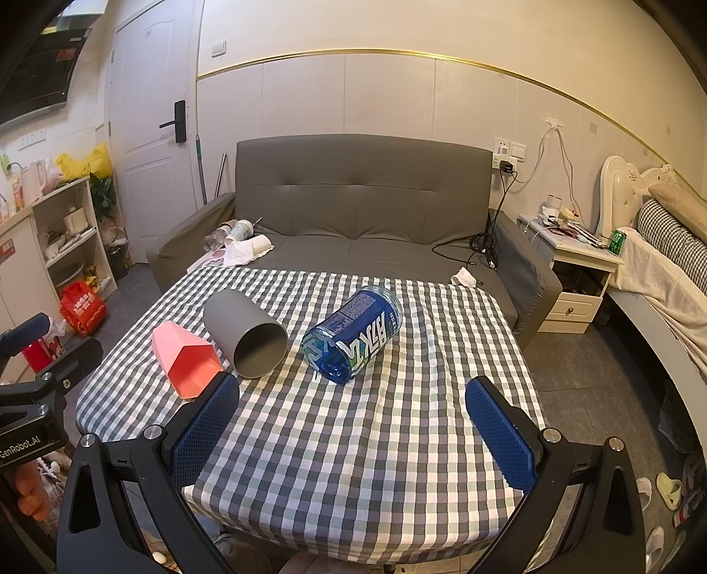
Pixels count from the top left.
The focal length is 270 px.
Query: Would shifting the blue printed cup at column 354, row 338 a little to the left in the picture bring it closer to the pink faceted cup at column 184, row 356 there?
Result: Yes.
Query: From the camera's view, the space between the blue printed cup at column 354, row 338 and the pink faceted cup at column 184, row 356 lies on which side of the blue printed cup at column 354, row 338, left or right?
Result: Left.
